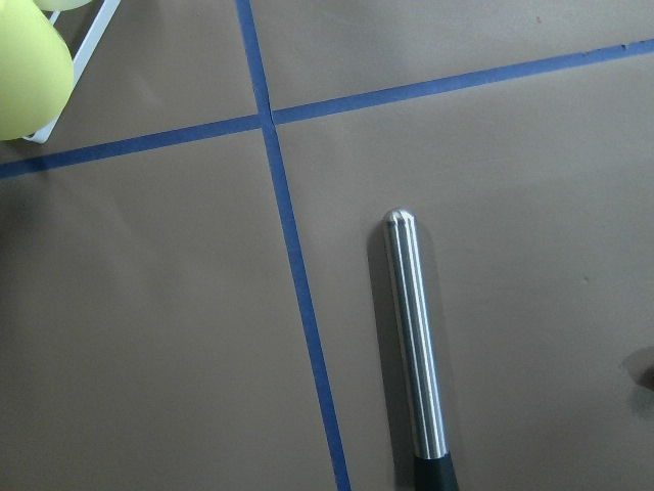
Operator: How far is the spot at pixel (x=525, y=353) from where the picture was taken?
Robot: 13.8 inches
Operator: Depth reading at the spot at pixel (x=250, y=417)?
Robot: 13.4 inches
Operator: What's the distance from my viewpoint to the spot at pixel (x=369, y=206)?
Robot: 13.3 inches
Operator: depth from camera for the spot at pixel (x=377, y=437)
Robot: 13.7 inches
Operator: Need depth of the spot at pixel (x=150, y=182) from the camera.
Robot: 13.0 inches
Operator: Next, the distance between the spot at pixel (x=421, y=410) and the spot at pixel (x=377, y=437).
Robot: 1.6 inches
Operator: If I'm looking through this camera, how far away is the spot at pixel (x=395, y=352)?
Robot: 13.6 inches
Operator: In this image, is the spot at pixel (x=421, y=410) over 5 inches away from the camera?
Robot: Yes
